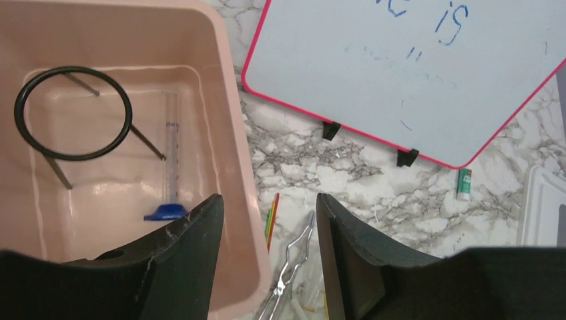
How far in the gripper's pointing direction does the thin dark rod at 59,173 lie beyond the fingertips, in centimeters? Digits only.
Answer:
12.1
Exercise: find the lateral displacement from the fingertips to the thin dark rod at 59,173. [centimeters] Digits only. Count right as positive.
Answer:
-24.8
